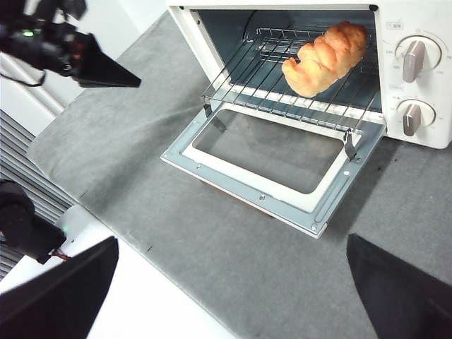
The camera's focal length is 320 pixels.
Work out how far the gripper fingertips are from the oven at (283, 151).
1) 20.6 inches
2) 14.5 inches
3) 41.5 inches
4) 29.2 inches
2
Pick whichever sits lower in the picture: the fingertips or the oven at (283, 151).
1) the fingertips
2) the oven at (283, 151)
1
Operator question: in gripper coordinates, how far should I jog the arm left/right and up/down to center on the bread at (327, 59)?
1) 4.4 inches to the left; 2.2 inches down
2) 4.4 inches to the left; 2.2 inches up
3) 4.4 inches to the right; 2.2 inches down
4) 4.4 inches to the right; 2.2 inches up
4
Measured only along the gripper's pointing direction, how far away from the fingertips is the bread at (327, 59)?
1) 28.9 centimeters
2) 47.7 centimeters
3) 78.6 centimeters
1
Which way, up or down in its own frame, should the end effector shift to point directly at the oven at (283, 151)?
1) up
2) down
2
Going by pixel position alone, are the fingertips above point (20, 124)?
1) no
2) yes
1
